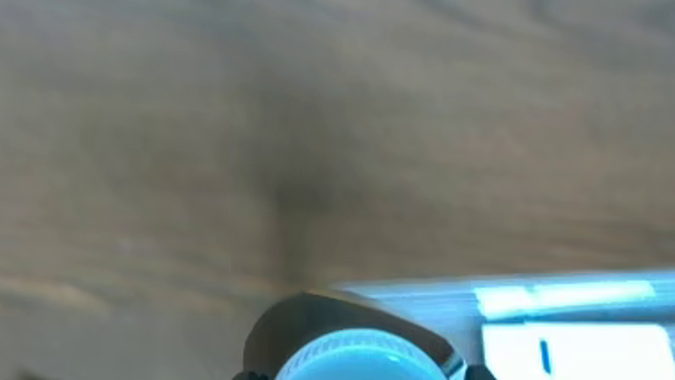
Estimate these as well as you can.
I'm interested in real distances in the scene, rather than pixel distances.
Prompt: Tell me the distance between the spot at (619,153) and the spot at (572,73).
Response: 7.1 centimeters

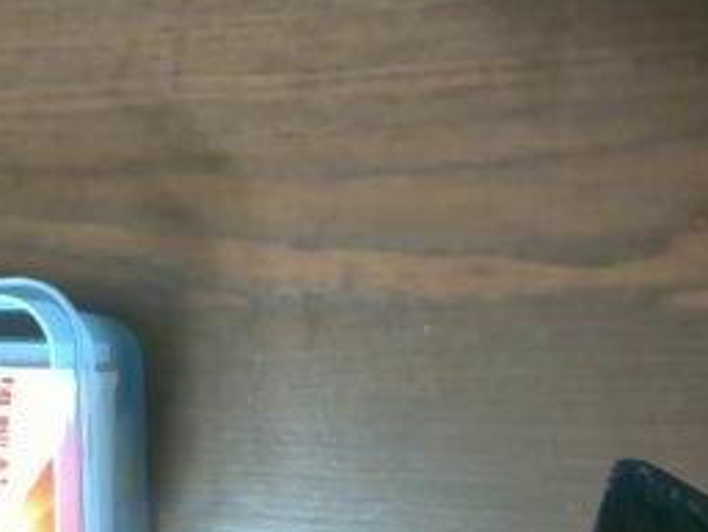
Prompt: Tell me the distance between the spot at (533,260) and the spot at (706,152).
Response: 6.5 centimeters

